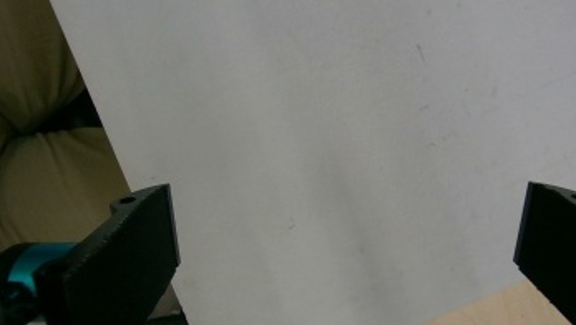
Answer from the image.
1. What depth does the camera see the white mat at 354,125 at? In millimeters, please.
264 mm
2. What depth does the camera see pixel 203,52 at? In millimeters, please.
274 mm
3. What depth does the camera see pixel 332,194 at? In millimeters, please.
264 mm
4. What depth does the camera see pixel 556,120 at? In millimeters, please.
252 mm
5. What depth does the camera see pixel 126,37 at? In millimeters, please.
280 mm
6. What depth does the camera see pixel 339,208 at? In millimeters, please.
263 mm
